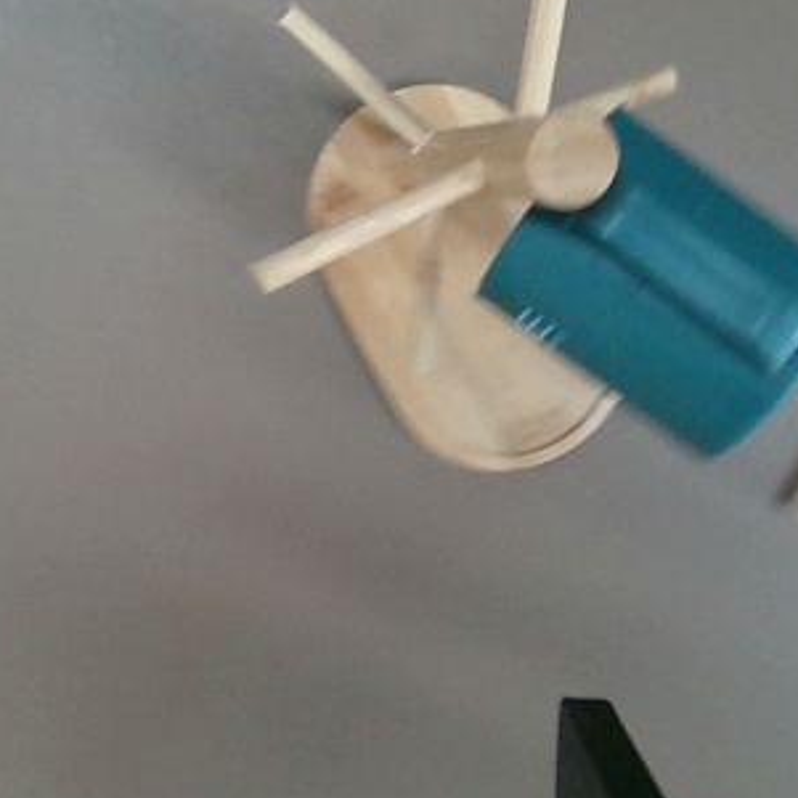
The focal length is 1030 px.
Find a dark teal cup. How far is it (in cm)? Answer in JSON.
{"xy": [666, 290], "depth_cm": 29.6}
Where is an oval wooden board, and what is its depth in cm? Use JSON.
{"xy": [502, 404], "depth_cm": 56.7}
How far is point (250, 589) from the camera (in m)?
0.59
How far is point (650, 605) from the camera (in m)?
0.61
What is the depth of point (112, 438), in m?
0.56
